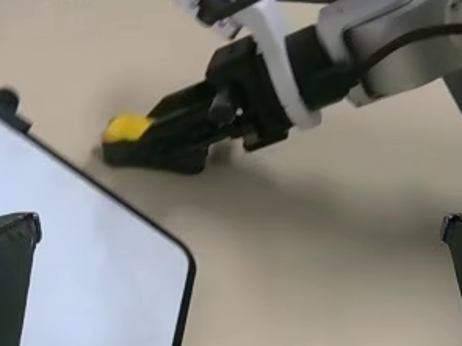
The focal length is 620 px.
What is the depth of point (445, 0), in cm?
31.2
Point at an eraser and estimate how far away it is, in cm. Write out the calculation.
Pixel: (129, 132)
Opposite edges: (102, 137), (207, 150)
Apparent span = sqrt((207 - 102)**2 + (150 - 137)**2) = 106 px
True span ~ 7.1 cm
Distance from the camera = focal length * true span / apparent span = 620 * 7.1 / 106 = 41.5 cm
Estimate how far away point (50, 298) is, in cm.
26.1
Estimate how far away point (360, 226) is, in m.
0.378
